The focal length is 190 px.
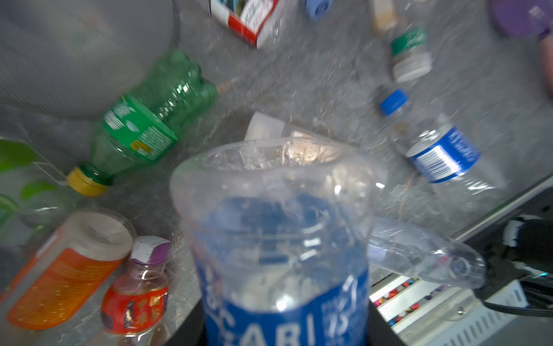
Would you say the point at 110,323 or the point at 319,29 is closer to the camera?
the point at 110,323

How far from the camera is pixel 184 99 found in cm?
19.0

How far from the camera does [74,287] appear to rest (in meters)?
0.167

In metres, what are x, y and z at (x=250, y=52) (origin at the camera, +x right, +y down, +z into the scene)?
(-0.037, -0.143, 0.252)

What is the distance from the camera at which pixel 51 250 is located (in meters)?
0.159

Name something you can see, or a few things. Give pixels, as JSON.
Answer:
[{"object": "crushed blue-labelled bottle", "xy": [284, 254]}]

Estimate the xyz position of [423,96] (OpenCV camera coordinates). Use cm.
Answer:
(20.5, -9.9, 27.6)

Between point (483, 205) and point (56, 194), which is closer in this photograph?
point (56, 194)

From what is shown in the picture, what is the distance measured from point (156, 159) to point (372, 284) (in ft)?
0.972

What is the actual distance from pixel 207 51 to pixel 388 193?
0.292 meters

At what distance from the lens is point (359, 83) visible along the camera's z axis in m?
0.266

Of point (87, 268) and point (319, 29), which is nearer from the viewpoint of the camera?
point (87, 268)

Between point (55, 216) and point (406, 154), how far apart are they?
0.376m

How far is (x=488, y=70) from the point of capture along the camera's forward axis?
292mm

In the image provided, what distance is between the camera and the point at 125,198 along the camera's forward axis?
22.6 cm

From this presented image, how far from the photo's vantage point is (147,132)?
0.592 ft

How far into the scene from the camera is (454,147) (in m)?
0.210

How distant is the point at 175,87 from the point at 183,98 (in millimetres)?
12
